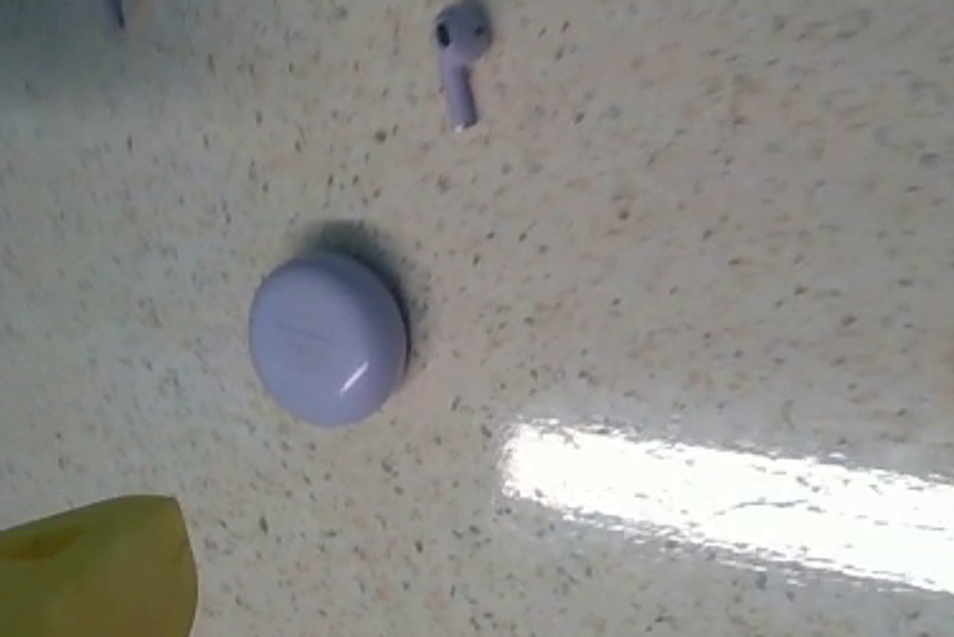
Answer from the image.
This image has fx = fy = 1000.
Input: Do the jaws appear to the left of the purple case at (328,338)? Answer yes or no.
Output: No.
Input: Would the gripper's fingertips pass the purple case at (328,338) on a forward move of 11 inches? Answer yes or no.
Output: Yes.
